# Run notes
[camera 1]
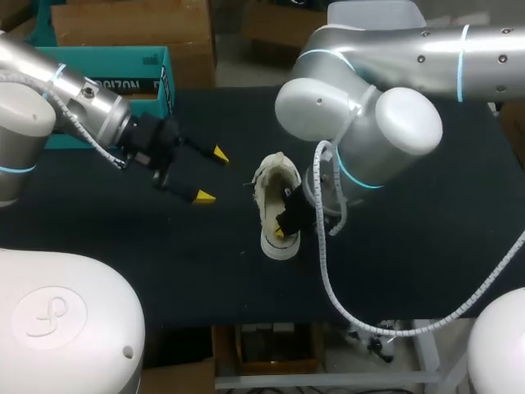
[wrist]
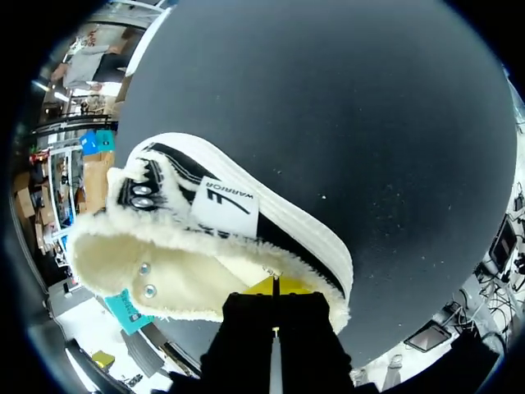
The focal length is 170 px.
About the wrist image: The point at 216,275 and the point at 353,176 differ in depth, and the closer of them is the point at 353,176.
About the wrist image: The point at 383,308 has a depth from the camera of 10.8 centimetres.
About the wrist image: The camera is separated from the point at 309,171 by 11.4 centimetres.
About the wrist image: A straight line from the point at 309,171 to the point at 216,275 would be 10.8 centimetres long.
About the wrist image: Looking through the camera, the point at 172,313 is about 8.9 centimetres away.
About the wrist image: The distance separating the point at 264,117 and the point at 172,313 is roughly 15.9 centimetres.
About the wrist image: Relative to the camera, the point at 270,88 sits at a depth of 11.0 centimetres.
